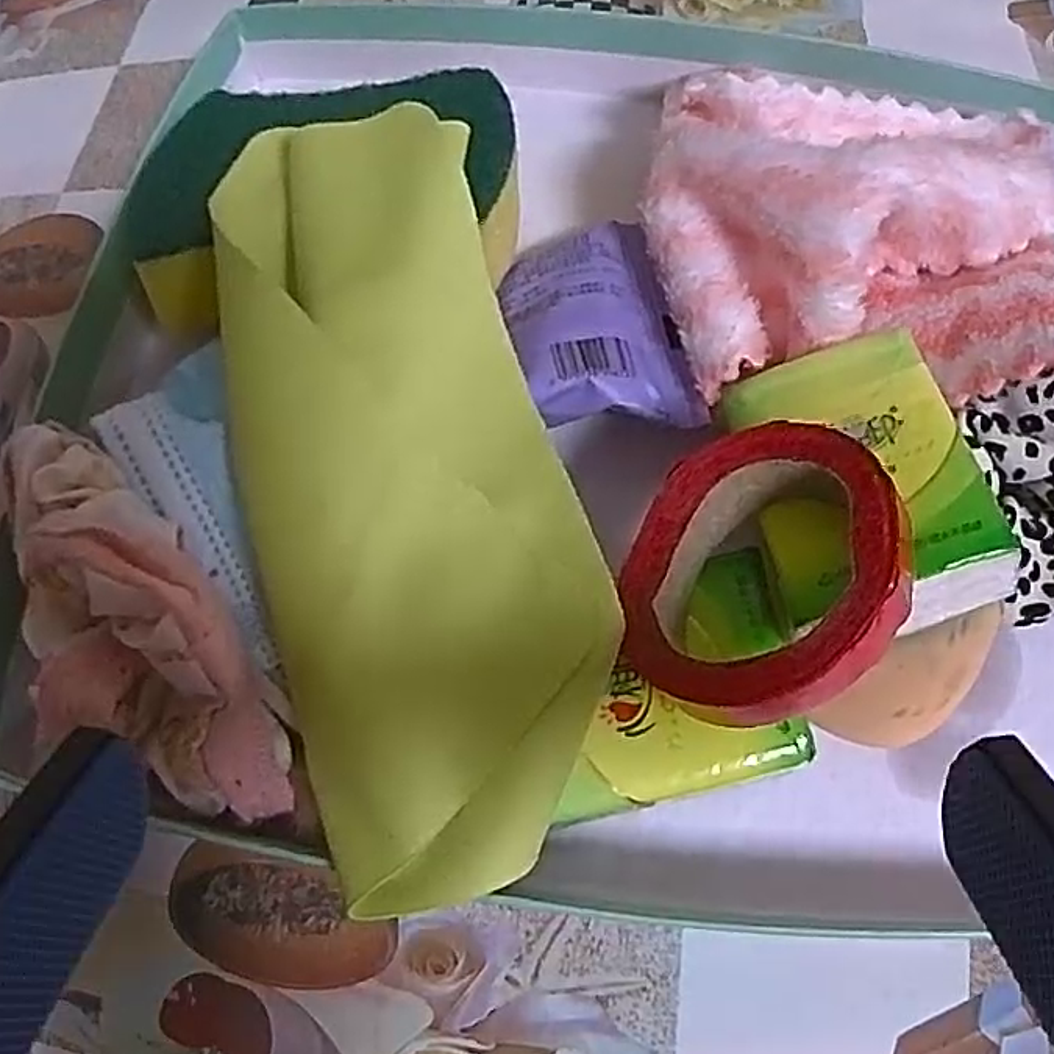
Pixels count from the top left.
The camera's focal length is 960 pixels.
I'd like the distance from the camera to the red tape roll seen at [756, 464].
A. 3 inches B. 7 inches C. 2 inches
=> B. 7 inches
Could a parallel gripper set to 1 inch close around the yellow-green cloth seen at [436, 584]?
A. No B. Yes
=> A. No
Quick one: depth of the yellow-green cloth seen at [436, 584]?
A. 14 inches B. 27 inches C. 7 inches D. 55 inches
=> C. 7 inches
